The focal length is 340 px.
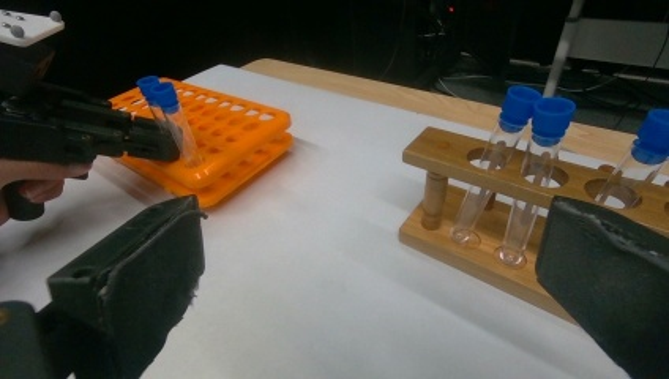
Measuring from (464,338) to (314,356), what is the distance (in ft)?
0.296

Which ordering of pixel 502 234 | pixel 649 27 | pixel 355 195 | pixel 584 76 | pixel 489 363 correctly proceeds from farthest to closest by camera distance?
pixel 584 76 > pixel 649 27 > pixel 355 195 > pixel 502 234 > pixel 489 363

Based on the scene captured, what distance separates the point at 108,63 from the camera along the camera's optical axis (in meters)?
1.027

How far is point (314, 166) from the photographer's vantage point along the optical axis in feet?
1.157

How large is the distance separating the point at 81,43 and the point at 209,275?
103.9cm

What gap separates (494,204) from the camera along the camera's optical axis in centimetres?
26.3

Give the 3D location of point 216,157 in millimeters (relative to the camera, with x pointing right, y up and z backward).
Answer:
(-100, 28, -295)

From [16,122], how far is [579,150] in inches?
19.18

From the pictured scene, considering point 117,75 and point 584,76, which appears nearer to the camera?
point 117,75

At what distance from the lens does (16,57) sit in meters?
0.224

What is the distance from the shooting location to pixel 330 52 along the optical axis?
1584mm

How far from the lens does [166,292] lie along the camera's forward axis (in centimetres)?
7.1

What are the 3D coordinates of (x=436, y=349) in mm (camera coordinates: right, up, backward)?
(61, -94, -201)

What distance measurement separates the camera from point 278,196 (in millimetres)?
322

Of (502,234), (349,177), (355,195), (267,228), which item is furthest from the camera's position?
(349,177)

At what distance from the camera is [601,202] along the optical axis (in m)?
0.162

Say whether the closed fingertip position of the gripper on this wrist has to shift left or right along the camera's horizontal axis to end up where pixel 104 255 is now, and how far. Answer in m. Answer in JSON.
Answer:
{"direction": "left", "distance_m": 0.049}

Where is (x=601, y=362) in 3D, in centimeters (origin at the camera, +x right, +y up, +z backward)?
(14.7, -9.4, -18.6)

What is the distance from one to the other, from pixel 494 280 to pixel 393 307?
0.225ft

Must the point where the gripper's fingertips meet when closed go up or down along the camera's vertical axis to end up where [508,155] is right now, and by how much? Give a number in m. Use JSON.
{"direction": "up", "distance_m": 0.027}

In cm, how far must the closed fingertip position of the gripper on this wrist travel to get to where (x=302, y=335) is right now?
13.6

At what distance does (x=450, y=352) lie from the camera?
0.198 m

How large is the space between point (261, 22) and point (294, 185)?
1381 millimetres

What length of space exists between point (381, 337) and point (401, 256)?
2.53 inches

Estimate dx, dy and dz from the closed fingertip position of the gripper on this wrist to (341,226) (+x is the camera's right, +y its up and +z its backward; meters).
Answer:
(-0.002, -0.022, -0.172)

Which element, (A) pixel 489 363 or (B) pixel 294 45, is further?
(B) pixel 294 45

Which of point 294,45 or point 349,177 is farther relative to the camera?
point 294,45
